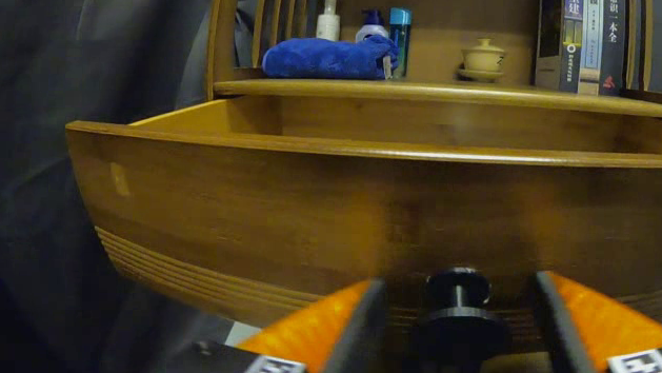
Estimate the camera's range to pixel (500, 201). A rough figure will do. That's 12 cm.
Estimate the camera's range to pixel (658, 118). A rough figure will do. That's 24 cm.
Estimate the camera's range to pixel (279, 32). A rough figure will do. That's 52 cm.
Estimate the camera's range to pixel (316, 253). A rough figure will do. That's 16 cm.
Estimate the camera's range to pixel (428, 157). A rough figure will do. That's 13 cm.
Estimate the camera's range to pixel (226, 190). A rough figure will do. That's 17 cm.
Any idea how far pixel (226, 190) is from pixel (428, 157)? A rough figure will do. Approximately 10 cm.
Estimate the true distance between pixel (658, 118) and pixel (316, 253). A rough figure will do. Best guess: 37 cm.
